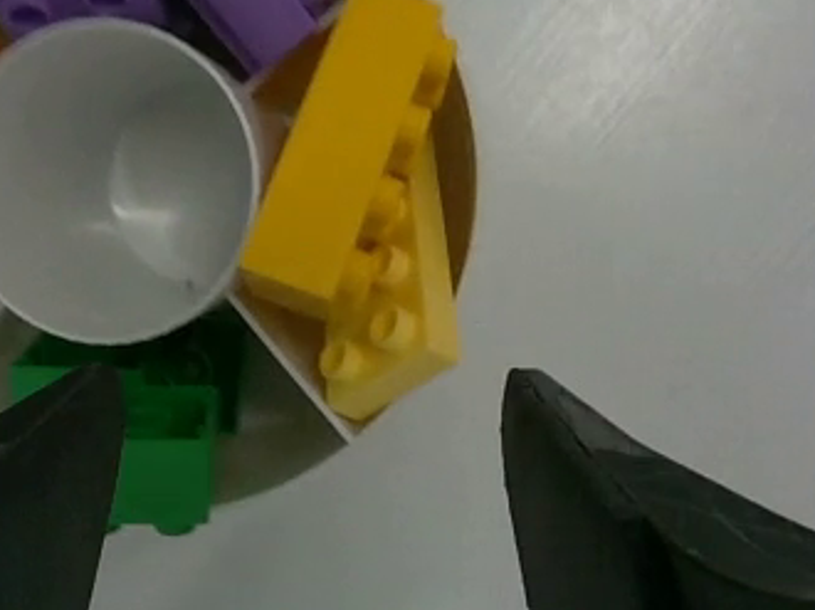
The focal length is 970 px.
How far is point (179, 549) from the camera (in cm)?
31.1
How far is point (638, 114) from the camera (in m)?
0.287
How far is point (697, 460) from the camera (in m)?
0.294
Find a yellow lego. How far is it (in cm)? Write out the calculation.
Location: (364, 119)
Edges: (292, 128), (406, 171)
Apparent size = sqrt((406 - 292)**2 + (171 - 128)**2) = 122 px
Physical size ~ 2.4 cm
Distance = focal length * physical size / apparent size = 970 * 2.4 / 122 = 19.1 cm
